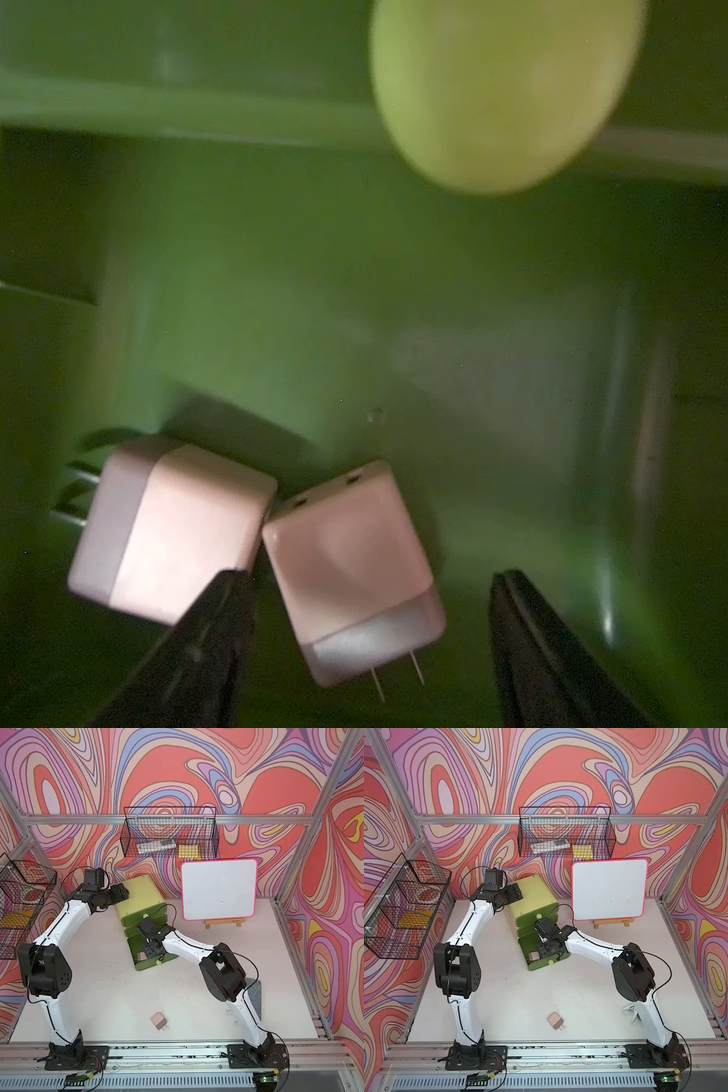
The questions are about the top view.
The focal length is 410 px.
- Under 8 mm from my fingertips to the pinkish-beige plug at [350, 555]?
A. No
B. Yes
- A. No
